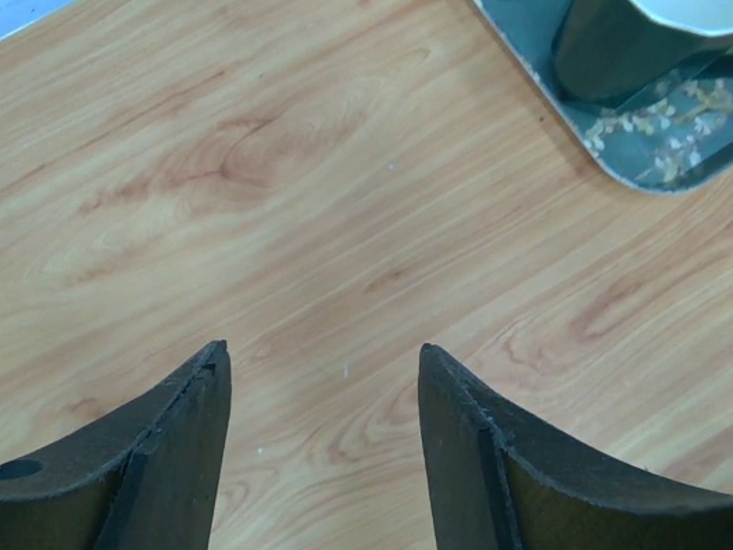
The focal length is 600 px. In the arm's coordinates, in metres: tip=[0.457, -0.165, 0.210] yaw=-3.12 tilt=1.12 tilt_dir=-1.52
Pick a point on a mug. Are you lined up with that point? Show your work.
Mug: pixel (671, 0)
Where the gripper would land if lowered straight down: (340, 393)
Offset right in the image ≈ 0.141 m
Offset up in the image ≈ 0.160 m
Image right, in the arm's axes = (cos(yaw), sin(yaw)) = (cos(-3.12), sin(-3.12)) = (-1.000, -0.022)
Image up, in the arm's axes = (-sin(yaw), cos(yaw)) = (0.022, -1.000)
Move = offset right × image right + offset up × image up = 0.141 × (-1.000, -0.022) + 0.160 × (0.022, -1.000) = (-0.137, -0.163) m
Target = tip + move = (0.457, -0.165) + (-0.137, -0.163) = (0.320, -0.328) m
Distance to move = √((-0.137)² + (-0.163)²) = 0.213 m
Lined up (within 0.02 m)? 0.213 ≥ 0.02, so no
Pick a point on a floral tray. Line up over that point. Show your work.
Floral tray: pixel (662, 146)
Where the gripper would land if lowered straight down: (340, 393)
Offset right in the image ≈ 0.192 m
Offset up in the image ≈ 0.148 m
Image right, in the arm's axes = (cos(yaw), sin(yaw)) = (cos(-3.12), sin(-3.12)) = (-1.000, -0.022)
Image up, in the arm's axes = (-sin(yaw), cos(yaw)) = (0.022, -1.000)
Move = offset right × image right + offset up × image up = 0.192 × (-1.000, -0.022) + 0.148 × (0.022, -1.000) = (-0.189, -0.152) m
Target = tip + move = (0.457, -0.165) + (-0.189, -0.152) = (0.268, -0.317) m
Distance to move = √((-0.189)² + (-0.152)²) = 0.243 m
Lined up already (within 0.02 m)? 0.243 ≥ 0.02, so no
